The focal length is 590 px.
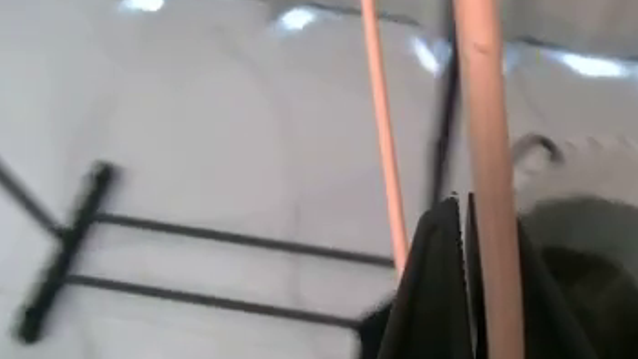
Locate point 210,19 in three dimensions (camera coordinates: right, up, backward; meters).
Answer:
(-0.266, 0.406, -1.609)

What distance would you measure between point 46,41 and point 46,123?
257 millimetres

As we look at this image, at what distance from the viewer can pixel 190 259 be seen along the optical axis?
1242 mm

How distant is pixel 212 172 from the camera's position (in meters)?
1.358

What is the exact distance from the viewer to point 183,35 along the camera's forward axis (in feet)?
5.197

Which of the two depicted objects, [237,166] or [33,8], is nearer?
[237,166]

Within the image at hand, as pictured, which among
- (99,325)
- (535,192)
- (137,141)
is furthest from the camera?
(137,141)

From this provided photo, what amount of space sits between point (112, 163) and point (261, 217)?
0.365m

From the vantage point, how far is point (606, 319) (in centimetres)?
100.7

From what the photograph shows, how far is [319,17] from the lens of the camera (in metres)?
1.589

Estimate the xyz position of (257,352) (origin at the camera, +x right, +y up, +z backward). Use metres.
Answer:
(-0.112, -0.329, -1.122)

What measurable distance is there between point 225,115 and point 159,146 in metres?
0.162

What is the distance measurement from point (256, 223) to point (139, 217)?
244 millimetres

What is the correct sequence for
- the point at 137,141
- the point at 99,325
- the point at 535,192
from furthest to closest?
the point at 137,141 > the point at 99,325 > the point at 535,192

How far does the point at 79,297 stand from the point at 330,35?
850 millimetres

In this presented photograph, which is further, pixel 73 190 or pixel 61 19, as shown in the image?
pixel 61 19

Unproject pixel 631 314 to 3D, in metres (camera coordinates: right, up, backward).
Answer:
(0.555, -0.238, -0.959)

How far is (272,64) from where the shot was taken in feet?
4.974

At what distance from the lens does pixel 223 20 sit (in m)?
1.602

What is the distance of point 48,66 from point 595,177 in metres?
1.300

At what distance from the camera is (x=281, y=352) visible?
3.665 feet

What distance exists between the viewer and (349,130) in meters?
1.395

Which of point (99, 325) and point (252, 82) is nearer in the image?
point (99, 325)
